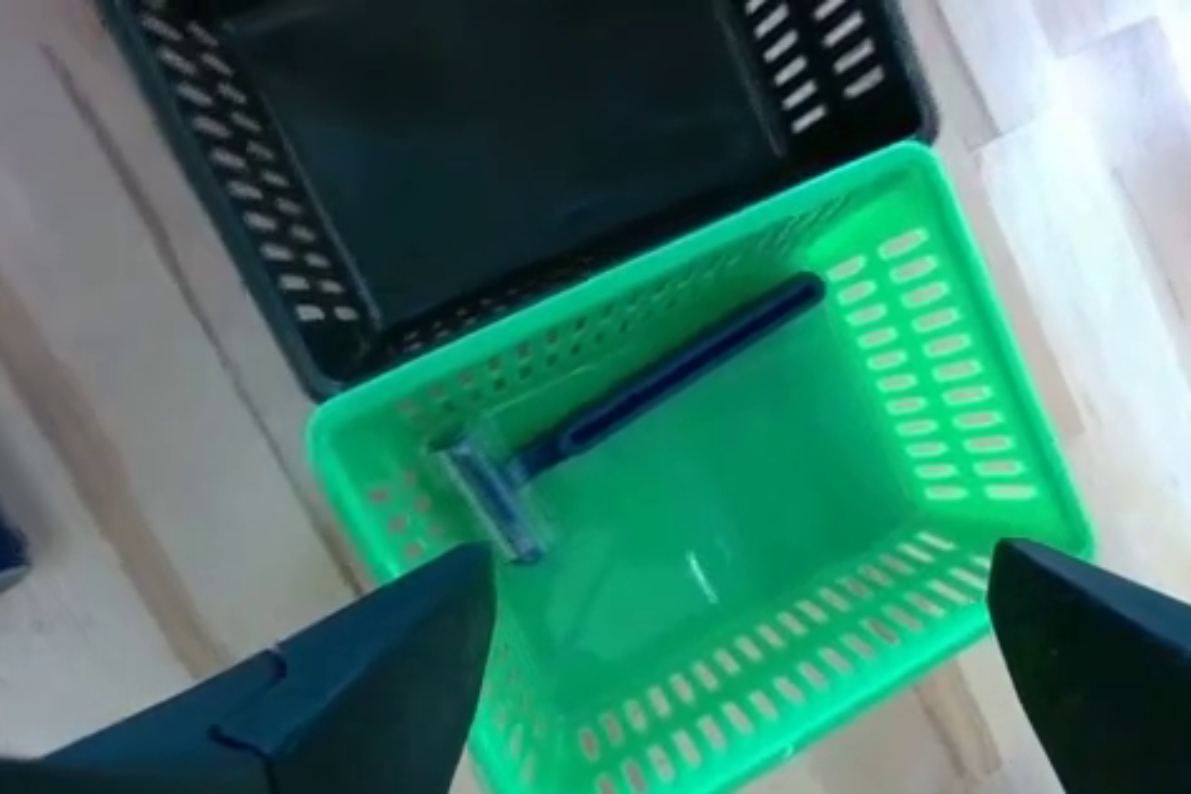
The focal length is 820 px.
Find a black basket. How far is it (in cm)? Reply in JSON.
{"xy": [445, 152], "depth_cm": 21.7}
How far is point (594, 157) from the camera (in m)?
0.226
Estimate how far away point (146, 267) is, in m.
0.204
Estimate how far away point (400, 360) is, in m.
0.171
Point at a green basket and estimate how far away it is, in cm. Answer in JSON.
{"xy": [752, 591], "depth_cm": 24.2}
